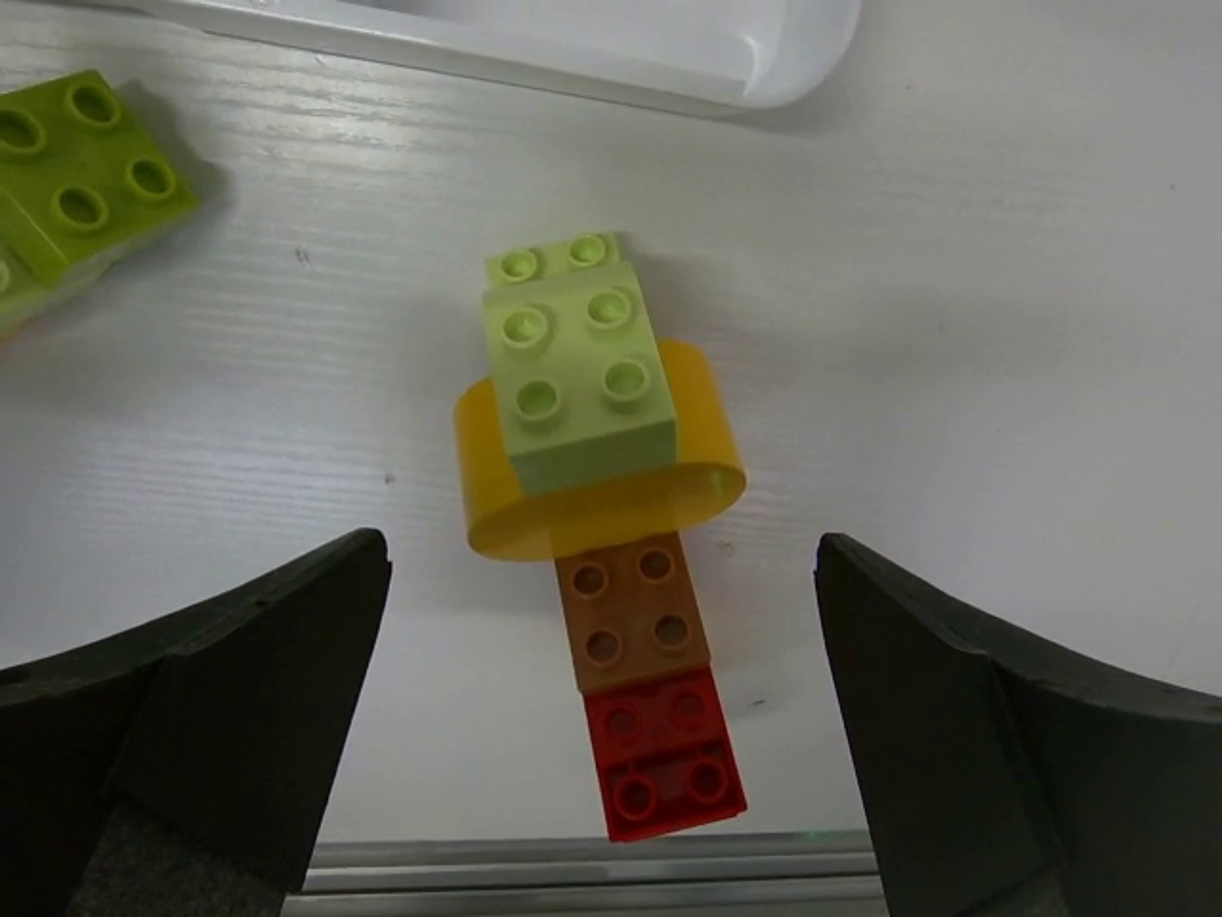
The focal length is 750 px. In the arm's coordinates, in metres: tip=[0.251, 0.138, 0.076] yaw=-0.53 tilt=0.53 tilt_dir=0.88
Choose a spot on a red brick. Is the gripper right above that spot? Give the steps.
Red brick: at (667, 755)
Spot straight below the gripper: (595, 520)
Offset right in the picture ≈ 0.015 m
Offset up in the picture ≈ -0.054 m
Picture right, in the arm's axes = (cos(yaw), sin(yaw)) = (cos(-0.53), sin(-0.53)) = (0.863, -0.506)
Picture up, in the arm's axes = (-sin(yaw), cos(yaw)) = (0.506, 0.863)
Move = offset right × picture right + offset up × picture up = 0.015 × (0.863, -0.506) + (-0.054) × (0.506, 0.863) = (-0.014, -0.054) m
New position = tip + move = (0.251, 0.138) + (-0.014, -0.054) = (0.237, 0.084) m
Length of the move = √((-0.014)² + (-0.054)²) = 0.056 m
Lined up (within 0.02 m)? 0.056 ≥ 0.02, so no
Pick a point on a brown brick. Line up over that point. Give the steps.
Brown brick: at (631, 612)
Spot straight below the gripper: (595, 520)
Offset right in the picture ≈ 0.008 m
Offset up in the picture ≈ -0.025 m
Picture right, in the arm's axes = (cos(yaw), sin(yaw)) = (cos(-0.53), sin(-0.53)) = (0.863, -0.506)
Picture up, in the arm's axes = (-sin(yaw), cos(yaw)) = (0.506, 0.863)
Move = offset right × picture right + offset up × picture up = 0.008 × (0.863, -0.506) + (-0.025) × (0.506, 0.863) = (-0.006, -0.026) m
New position = tip + move = (0.251, 0.138) + (-0.006, -0.026) = (0.245, 0.112) m
Length of the move = √((-0.006)² + (-0.026)²) = 0.027 m
Lined up before the move (within 0.02 m)? 0.027 ≥ 0.02, so no
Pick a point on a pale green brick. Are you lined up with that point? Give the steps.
Pale green brick: at (575, 373)
Spot straight below the gripper: (595, 520)
Offset right in the picture ≈ -0.003 m
Offset up in the picture ≈ 0.035 m
Picture right, in the arm's axes = (cos(yaw), sin(yaw)) = (cos(-0.53), sin(-0.53)) = (0.863, -0.506)
Picture up, in the arm's axes = (-sin(yaw), cos(yaw)) = (0.506, 0.863)
Move = offset right × picture right + offset up × picture up = -0.003 × (0.863, -0.506) + 0.035 × (0.506, 0.863) = (0.015, 0.032) m
New position = tip + move = (0.251, 0.138) + (0.015, 0.032) = (0.266, 0.170) m
Length of the move = √(0.015² + 0.032²) = 0.035 m
Lined up (within 0.02 m)? 0.035 ≥ 0.02, so no
